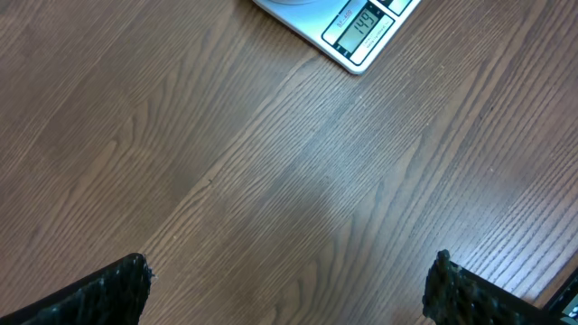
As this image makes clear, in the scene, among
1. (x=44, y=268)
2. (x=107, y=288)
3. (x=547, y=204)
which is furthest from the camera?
(x=44, y=268)

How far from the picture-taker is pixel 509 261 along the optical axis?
0.31 meters

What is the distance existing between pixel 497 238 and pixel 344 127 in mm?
203

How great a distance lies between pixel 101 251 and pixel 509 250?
46.8 cm

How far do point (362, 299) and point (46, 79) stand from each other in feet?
1.59

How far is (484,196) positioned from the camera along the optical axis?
0.32 m

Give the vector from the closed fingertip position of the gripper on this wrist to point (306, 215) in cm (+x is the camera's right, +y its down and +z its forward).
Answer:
(2.0, 2.6, 24.0)

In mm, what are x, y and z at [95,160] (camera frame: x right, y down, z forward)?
(-246, -4, 368)

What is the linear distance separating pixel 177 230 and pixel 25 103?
0.894 feet

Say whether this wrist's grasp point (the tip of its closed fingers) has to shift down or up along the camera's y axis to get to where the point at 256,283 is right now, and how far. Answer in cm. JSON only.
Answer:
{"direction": "down", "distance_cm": 10.4}

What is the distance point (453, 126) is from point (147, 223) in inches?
14.75

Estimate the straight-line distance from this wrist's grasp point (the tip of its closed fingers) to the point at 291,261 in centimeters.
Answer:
25.0

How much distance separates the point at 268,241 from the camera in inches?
13.28

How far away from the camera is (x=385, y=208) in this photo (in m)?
0.33

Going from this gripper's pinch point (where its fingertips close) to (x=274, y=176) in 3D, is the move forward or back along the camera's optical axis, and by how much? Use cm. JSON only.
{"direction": "forward", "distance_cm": 24.8}

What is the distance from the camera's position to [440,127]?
1.076 ft

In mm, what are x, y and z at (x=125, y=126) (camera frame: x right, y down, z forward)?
(-208, -46, 368)

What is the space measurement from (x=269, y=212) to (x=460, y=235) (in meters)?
0.21

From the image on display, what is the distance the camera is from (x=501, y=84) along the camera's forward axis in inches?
12.79

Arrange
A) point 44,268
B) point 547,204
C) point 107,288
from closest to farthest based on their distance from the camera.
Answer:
1. point 107,288
2. point 547,204
3. point 44,268

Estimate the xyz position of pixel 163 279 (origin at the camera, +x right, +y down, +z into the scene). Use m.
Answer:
(-0.151, 0.138, 0.346)

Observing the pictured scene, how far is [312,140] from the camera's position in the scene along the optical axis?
13.44 inches

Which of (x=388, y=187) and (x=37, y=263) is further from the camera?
(x=37, y=263)

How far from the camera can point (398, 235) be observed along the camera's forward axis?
12.71 inches

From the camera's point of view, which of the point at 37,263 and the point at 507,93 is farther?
the point at 37,263

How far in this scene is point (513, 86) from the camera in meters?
0.32

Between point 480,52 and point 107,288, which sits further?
point 480,52
